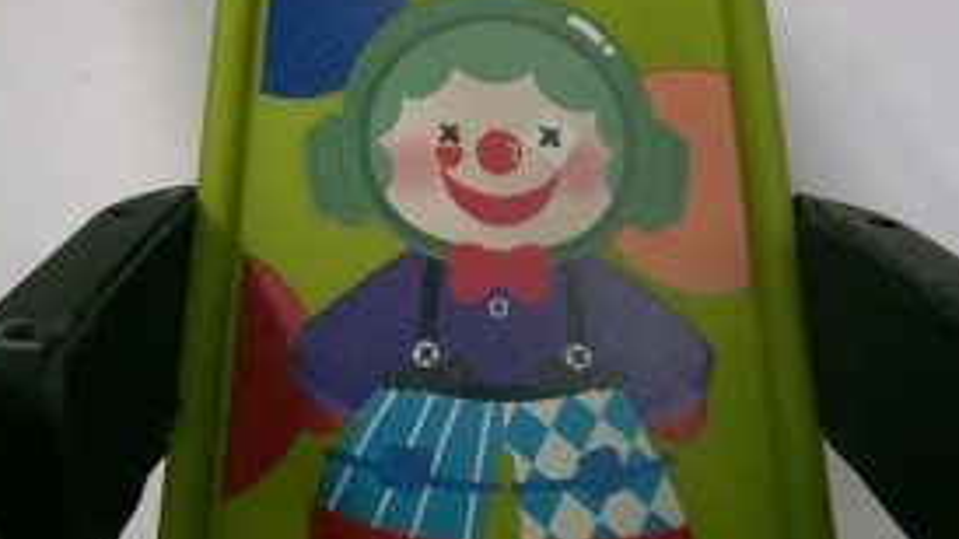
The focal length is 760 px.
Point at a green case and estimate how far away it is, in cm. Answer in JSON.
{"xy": [498, 407], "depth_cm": 7.7}
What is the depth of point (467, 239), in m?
0.082
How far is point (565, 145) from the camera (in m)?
0.085
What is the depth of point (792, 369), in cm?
7.7
